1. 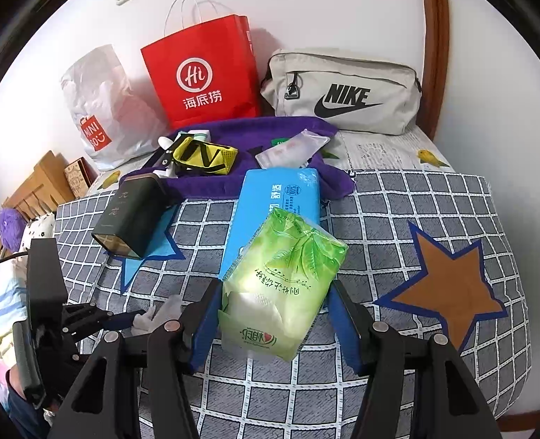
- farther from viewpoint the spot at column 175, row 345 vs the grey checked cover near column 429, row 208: the grey checked cover near column 429, row 208
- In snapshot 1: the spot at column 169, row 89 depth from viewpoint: 0.40 metres
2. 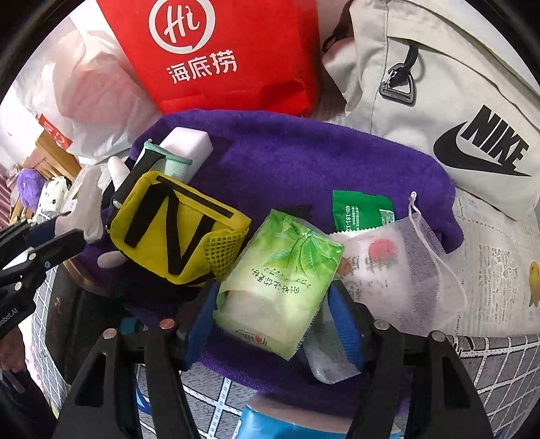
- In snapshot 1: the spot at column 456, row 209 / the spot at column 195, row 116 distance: 0.56 metres
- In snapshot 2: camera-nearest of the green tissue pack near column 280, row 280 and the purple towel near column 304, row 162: the green tissue pack
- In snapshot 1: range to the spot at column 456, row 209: 0.24 metres
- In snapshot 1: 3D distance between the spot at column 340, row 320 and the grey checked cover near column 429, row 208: 0.26 metres
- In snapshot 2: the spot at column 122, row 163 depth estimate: 0.16 metres
